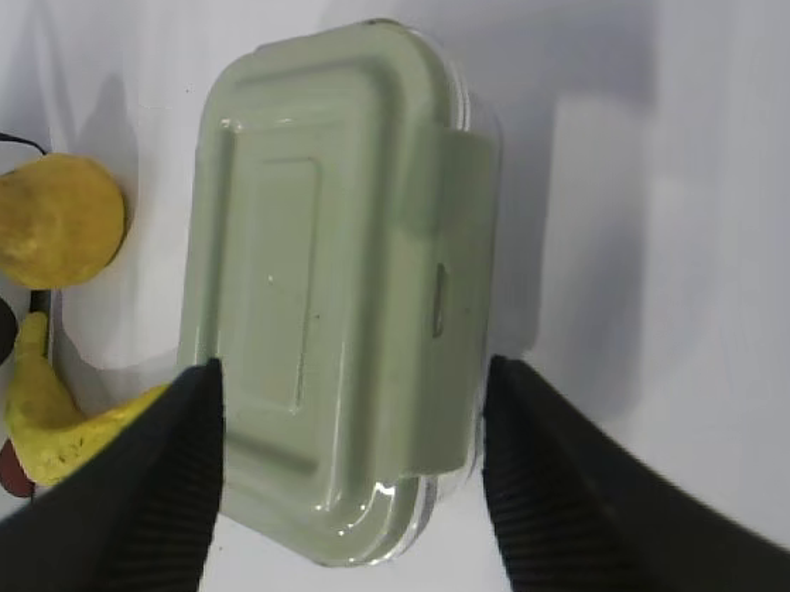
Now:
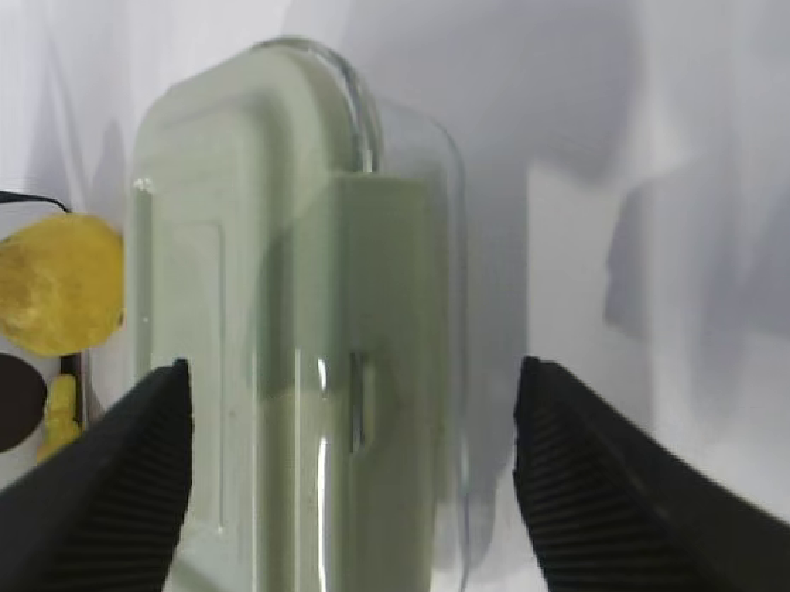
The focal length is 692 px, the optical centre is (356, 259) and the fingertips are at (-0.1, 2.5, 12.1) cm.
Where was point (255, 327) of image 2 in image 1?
[355, 245]
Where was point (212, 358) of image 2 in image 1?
[299, 272]
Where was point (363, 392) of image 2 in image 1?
[445, 293]
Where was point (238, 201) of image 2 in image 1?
[345, 143]
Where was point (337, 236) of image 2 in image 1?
[437, 176]
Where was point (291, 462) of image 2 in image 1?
[380, 348]
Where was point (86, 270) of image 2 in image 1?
[89, 209]
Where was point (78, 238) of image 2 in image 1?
[83, 178]
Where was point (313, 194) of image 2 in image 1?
[420, 142]
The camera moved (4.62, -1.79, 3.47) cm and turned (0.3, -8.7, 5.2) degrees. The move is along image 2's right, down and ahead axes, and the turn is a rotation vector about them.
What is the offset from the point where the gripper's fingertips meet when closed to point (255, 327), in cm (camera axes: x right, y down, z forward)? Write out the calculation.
In image 1: (355, 245)
Lens distortion: small
With the camera's turn undone = (355, 245) rotated by (-0.3, 8.7, -5.2) degrees = (460, 244)
Parallax in x = 460 - 255 = 205 px
Pixels from centre = 460 - 356 = 104 px
Depth = (focal length * move right - pixels from centre * move ahead) / parallax = (692 * 4.62 - 104 * 3.47) / 205 = (3197.04 - 360.88) / 205 = 2836.16 / 205 = 13.8 cm
Right of the camera = (x - centre x) * depth / focal length = (255 - 356) * 13.8 / 692 = -2.0 cm
Down from the camera = (y - centre y) * depth / focal length = (327 - 259) * 13.8 / 692 = 1.4 cm
Offset = (right, down, depth) - fingertips = (-2.0, 1.4, 13.8) - (-0.1, 2.5, 12.1) = (-1.9, -1.1, 1.7) cm
Would closing now pinch that exact spot? no
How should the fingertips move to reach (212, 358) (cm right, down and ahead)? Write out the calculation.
In image 1: (299, 272)
Lens distortion: small
With the camera's turn undone = (299, 272) rotated by (-0.3, 8.7, -5.2) degrees = (406, 276)
Parallax in x = 406 - 212 = 194 px
Pixels from centre = 406 - 356 = 50 px
Depth = (focal length * move right - pixels from centre * move ahead) / parallax = (692 * 4.62 - 50 * 3.47) / 194 = (3197.04 - 173.5) / 194 = 3023.54 / 194 = 15.6 cm
Right of the camera = (x - centre x) * depth / focal length = (212 - 356) * 15.6 / 692 = -3.2 cm
Down from the camera = (y - centre y) * depth / focal length = (358 - 259) * 15.6 / 692 = 2.2 cm
Offset = (right, down, depth) - fingertips = (-3.2, 2.2, 15.6) - (-0.1, 2.5, 12.1) = (-3.1, -0.3, 3.5) cm
Would closing now pinch that exact spot? no
